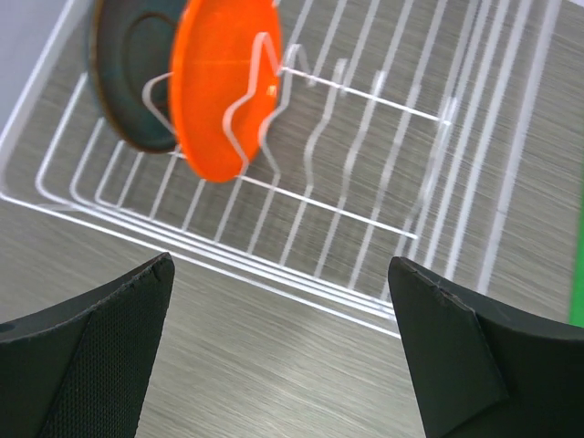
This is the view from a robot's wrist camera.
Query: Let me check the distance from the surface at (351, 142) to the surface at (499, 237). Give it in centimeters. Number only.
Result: 16.4
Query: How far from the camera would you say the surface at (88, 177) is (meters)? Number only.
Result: 0.328
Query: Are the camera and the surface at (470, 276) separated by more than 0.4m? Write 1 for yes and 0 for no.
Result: 0
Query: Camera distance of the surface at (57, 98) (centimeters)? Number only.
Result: 33.7
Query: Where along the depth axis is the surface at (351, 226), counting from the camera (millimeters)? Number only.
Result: 329
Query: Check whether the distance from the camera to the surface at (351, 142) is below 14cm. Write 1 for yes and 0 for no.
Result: 0
